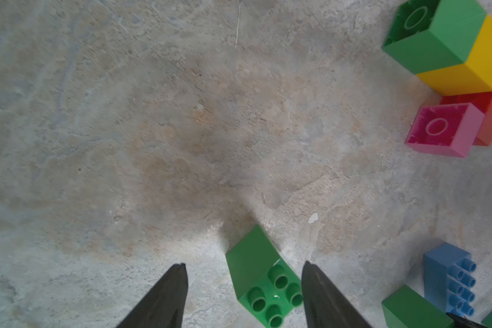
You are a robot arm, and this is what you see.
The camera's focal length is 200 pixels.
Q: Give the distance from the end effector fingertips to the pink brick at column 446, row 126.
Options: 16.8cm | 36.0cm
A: 16.8cm
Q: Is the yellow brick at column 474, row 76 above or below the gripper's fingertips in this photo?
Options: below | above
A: above
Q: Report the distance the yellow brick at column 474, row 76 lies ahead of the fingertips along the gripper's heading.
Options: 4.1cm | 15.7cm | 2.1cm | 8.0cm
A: 8.0cm
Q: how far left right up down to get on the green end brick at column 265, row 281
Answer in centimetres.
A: right by 1.1cm and down by 1.4cm
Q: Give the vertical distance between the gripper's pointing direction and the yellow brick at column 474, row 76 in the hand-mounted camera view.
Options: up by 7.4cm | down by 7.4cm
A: up by 7.4cm
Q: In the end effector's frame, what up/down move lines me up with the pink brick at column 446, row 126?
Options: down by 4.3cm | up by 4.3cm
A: up by 4.3cm
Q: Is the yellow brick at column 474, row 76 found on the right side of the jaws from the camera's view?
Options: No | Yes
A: Yes
